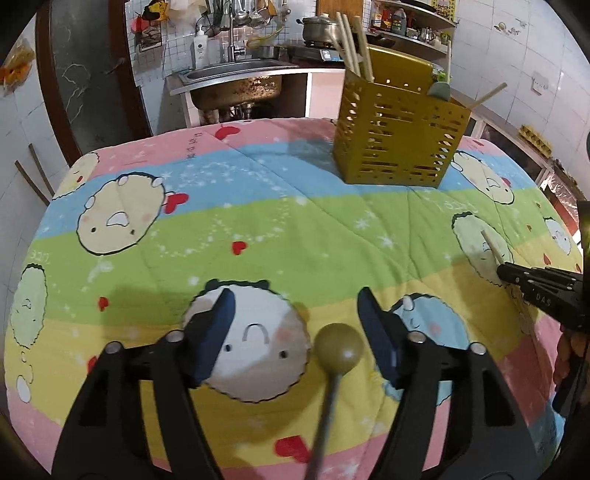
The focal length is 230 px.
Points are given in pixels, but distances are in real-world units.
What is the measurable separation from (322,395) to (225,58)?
1.510 meters

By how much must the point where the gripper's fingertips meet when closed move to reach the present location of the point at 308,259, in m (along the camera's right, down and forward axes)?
(0.011, -0.014, 0.063)

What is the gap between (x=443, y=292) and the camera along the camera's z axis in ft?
0.568

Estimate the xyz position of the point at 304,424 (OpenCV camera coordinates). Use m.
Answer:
(0.006, 0.124, 0.112)

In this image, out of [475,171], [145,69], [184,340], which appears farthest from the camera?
[145,69]

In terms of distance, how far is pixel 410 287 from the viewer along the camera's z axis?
17.8 cm

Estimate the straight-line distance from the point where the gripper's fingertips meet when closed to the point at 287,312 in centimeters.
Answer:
4.1

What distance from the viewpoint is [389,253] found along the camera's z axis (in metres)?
0.200

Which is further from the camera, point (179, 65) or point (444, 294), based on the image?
point (179, 65)

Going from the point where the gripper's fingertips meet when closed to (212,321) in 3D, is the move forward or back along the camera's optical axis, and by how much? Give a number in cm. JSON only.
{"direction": "back", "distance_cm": 4.9}

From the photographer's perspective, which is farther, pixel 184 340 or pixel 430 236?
pixel 430 236

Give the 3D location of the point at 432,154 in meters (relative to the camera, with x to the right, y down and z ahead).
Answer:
(0.175, -0.102, 0.239)

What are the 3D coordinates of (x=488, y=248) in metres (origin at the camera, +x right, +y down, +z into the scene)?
(0.239, 0.017, 0.205)

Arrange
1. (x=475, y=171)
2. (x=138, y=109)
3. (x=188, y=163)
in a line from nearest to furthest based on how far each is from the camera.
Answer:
1. (x=188, y=163)
2. (x=475, y=171)
3. (x=138, y=109)

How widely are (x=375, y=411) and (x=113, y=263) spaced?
26.0 centimetres

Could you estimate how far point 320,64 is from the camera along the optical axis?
90.7 centimetres

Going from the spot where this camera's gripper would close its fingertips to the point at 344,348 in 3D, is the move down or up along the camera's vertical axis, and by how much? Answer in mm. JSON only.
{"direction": "down", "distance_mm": 37}

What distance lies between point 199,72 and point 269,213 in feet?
3.612

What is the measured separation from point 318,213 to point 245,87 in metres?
0.897

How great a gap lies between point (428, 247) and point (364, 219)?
0.244 ft

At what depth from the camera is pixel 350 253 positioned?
199mm

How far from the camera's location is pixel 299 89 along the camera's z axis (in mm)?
941

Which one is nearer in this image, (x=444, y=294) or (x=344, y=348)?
(x=344, y=348)

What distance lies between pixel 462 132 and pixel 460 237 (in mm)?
133

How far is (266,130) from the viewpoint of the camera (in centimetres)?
32.5

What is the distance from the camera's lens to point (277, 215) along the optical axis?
22.2cm

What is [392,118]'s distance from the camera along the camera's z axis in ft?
0.655
